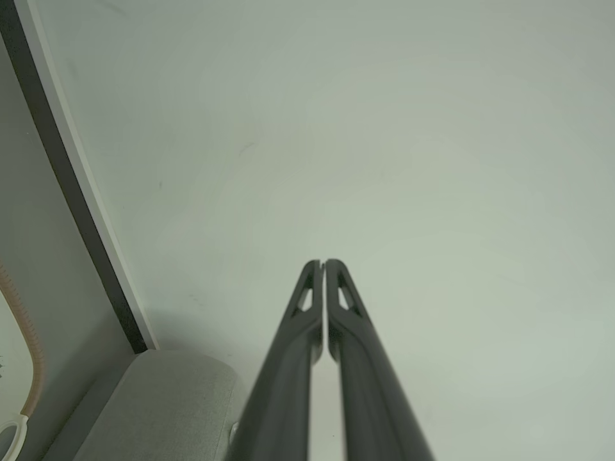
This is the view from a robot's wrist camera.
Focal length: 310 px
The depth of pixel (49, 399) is 563 mm.
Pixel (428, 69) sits 492 mm from the camera.
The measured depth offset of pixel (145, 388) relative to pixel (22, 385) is 223 mm.
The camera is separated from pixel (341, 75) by 502 mm.
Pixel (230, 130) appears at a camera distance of 550 mm.
